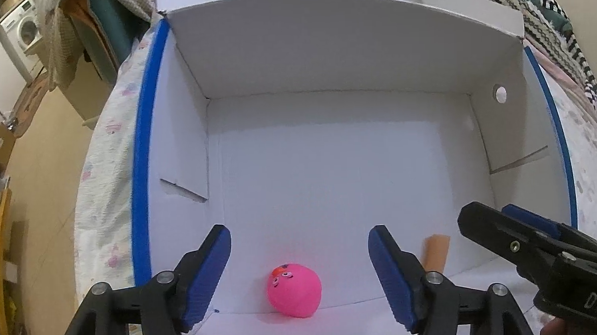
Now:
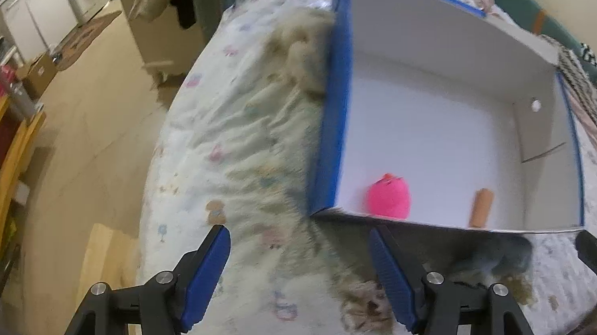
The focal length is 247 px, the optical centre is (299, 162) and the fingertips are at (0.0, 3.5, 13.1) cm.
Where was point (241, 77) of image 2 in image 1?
[121, 162]
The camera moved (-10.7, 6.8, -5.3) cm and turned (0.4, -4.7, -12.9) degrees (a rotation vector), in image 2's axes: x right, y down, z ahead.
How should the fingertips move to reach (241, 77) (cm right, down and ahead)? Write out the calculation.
In image 1: (121, 162)
Lens distortion: too large to triangulate
Depth by eye ≈ 30.9 cm
Right of the camera ≈ -7.7 cm
Down from the camera ≈ -11.4 cm
From the fingertips = (right, down, depth) - fingertips = (-7.7, -11.4, 30.9) - (0.0, 3.5, 13.1) = (-7.7, -14.9, 17.8) cm
Would the fingertips close on that exact spot? no
